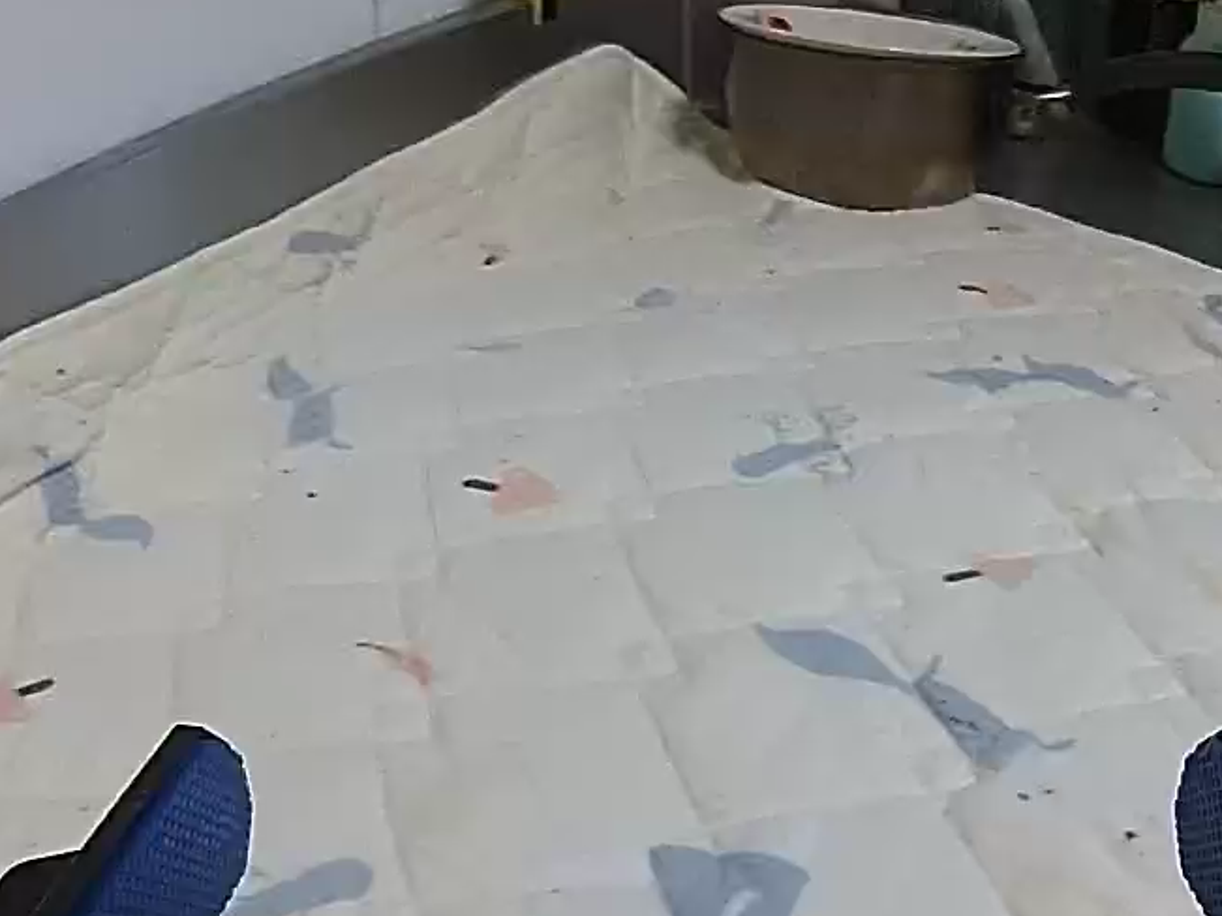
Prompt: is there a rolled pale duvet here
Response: No

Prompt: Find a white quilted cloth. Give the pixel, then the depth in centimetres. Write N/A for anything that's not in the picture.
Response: (513,624), 37cm

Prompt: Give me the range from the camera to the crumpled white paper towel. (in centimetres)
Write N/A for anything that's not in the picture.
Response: N/A

